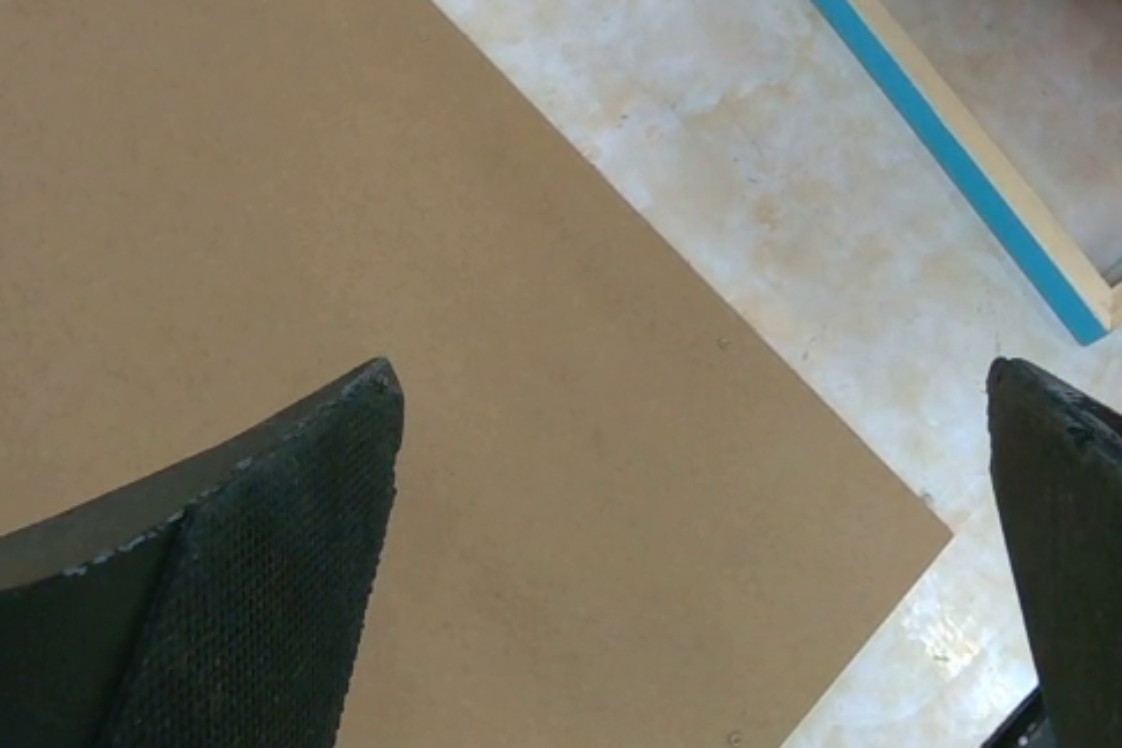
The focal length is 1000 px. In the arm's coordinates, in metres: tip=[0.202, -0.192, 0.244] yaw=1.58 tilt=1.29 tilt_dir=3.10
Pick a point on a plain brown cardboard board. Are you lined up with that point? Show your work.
Plain brown cardboard board: at (199, 185)
Spot straight below the gripper: (577, 567)
Error right in the image ≈ -0.151 m
Error up in the image ≈ 0.134 m
Image right, in the arm's axes = (cos(yaw), sin(yaw)) = (cos(1.58), sin(1.58)) = (-0.009, 1.000)
Image up, in the arm's axes = (-sin(yaw), cos(yaw)) = (-1.000, -0.009)
Move = error right × image right + error up × image up = -0.151 × (-0.009, 1.000) + 0.134 × (-1.000, -0.009) = (-0.133, -0.152) m
Target = tip + move = (0.202, -0.192) + (-0.133, -0.152) = (0.069, -0.344) m
Distance to move = √((-0.133)² + (-0.152)²) = 0.202 m
Lined up (within 0.02 m)? 0.202 ≥ 0.02, so no
